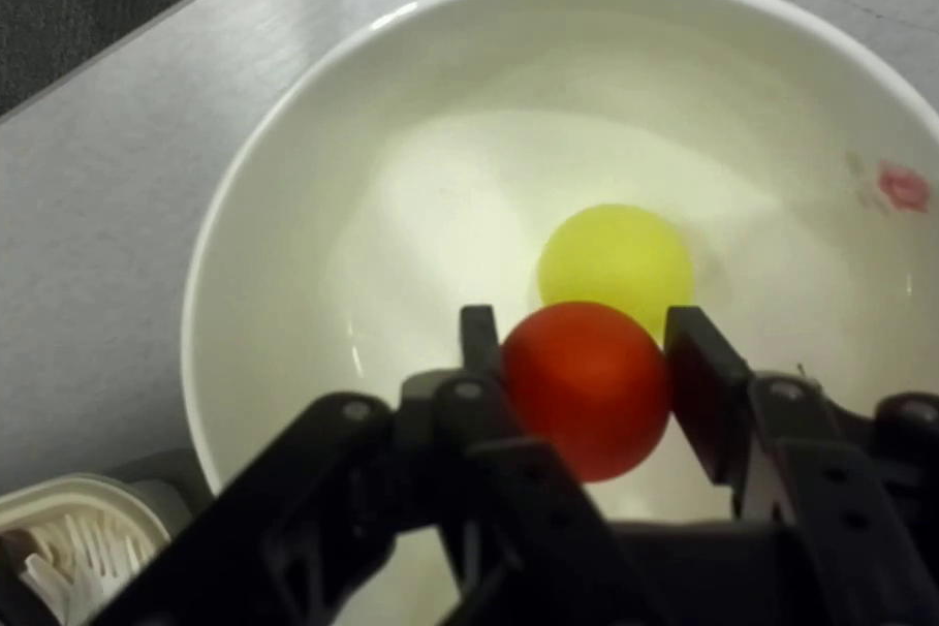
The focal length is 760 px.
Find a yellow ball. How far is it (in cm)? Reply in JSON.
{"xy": [615, 260], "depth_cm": 18.7}
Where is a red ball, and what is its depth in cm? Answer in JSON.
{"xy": [583, 358], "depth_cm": 15.3}
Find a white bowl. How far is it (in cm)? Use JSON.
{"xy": [573, 85], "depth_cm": 19.4}
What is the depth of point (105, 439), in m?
0.28
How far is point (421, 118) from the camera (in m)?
0.20
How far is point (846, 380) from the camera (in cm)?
19.3
